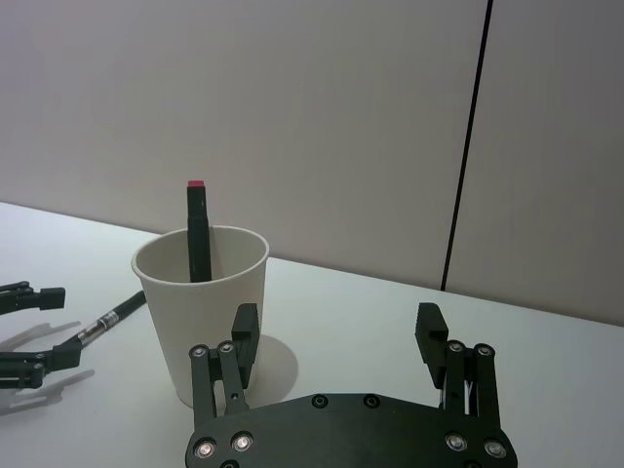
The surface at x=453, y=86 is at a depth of 14 inches.
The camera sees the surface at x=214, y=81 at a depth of 17 inches.
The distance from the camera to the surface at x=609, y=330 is 15 inches.
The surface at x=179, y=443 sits 10 inches from the camera.
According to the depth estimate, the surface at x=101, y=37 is 18 inches from the camera.
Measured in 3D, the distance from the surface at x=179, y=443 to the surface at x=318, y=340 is 6 inches.
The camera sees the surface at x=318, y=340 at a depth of 14 inches.
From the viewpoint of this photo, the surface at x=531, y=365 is 13 inches away.
